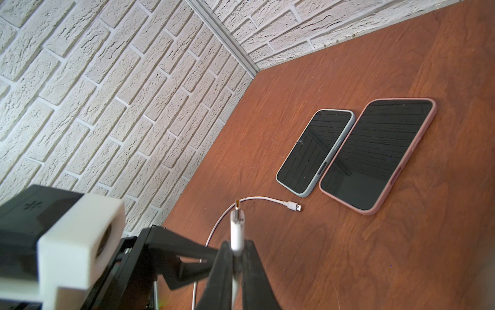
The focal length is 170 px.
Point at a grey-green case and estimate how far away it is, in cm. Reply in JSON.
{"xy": [315, 150], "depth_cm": 29.0}
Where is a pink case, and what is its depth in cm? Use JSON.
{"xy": [377, 153], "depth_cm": 21.9}
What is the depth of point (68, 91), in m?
0.499
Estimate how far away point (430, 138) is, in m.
0.194
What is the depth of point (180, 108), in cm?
65.2
